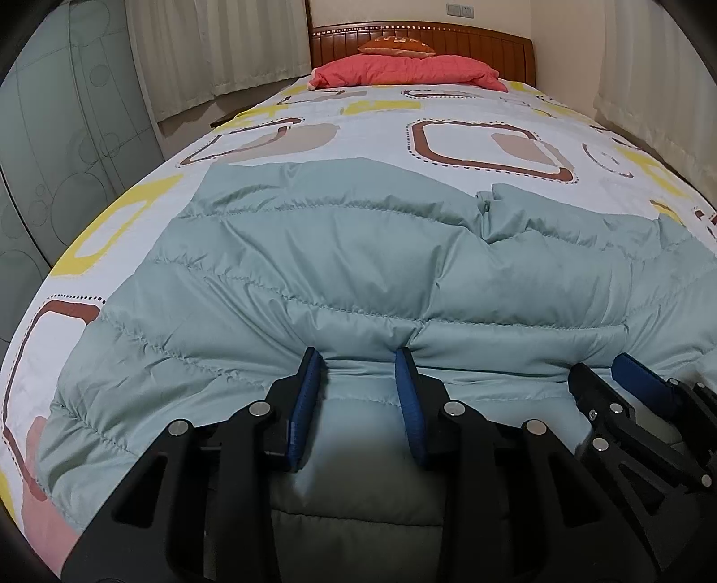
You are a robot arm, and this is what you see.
Depth of the spot at x=380, y=508 from the viewer? In centimetres, please.
Answer: 6.9 cm.
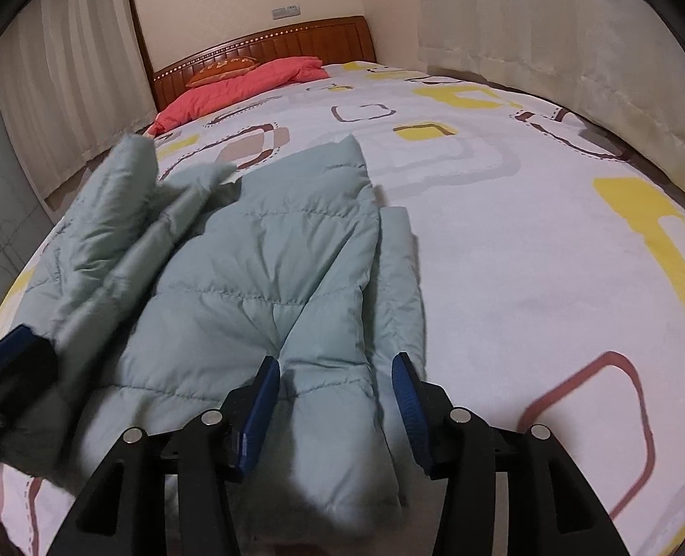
Depth of the spot at x=379, y=269 from the viewer? In centimetres, please.
Answer: 15.4 cm.
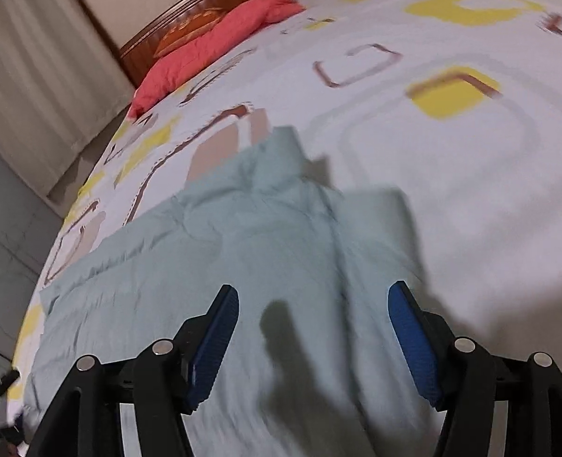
Depth of the spot at x=469, y=123 from the viewer? In centimetres, please.
Answer: 18.3 cm.
